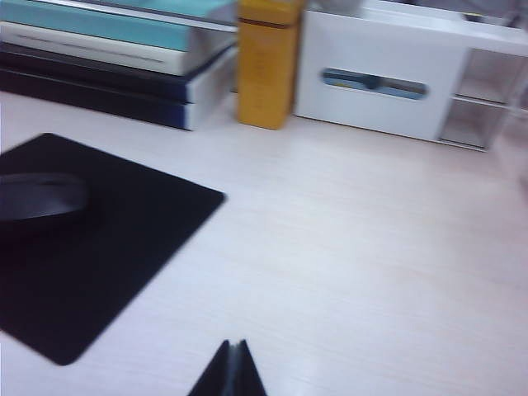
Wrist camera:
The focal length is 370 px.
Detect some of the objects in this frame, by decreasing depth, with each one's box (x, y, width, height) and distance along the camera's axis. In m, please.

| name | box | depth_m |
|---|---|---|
| white book | [0, 21, 235, 54] | 0.455 |
| teal book | [0, 0, 235, 51] | 0.444 |
| dark blue book | [0, 43, 230, 60] | 0.413 |
| white desk organizer | [295, 0, 233, 150] | 0.405 |
| orange box | [238, 0, 66, 130] | 0.384 |
| black computer mouse | [0, 173, 88, 71] | 0.270 |
| black mouse pad | [0, 134, 224, 231] | 0.247 |

